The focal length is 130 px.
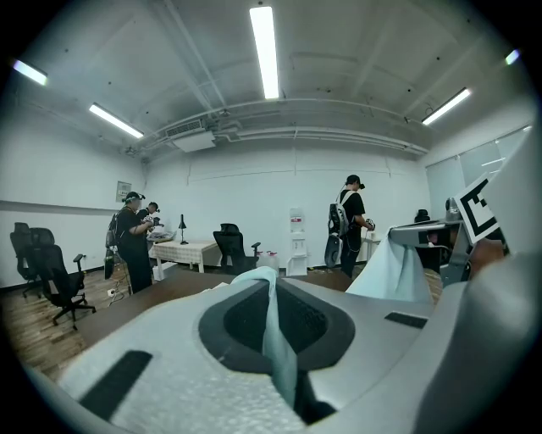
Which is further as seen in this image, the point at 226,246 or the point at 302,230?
the point at 302,230

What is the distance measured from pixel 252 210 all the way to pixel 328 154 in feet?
6.88

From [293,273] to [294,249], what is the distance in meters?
0.48

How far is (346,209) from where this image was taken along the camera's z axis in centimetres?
142.5

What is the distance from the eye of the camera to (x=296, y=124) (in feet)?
7.96

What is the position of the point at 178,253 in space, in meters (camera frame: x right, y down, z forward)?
(-1.434, 0.597, 1.686)

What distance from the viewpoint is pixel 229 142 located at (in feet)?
9.09

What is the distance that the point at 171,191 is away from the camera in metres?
2.83

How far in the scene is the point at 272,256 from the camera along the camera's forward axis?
2235 mm

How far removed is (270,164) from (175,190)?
8.163ft

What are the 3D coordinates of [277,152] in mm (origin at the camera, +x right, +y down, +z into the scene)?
(143, -1409, 2670)

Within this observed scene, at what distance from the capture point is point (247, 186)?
8.823 feet

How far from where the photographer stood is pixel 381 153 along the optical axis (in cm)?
247.5

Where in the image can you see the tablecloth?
(276, 340)

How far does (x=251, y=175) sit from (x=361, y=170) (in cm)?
252.7

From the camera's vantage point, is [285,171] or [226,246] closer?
[226,246]

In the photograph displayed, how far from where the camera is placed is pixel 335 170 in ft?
8.39
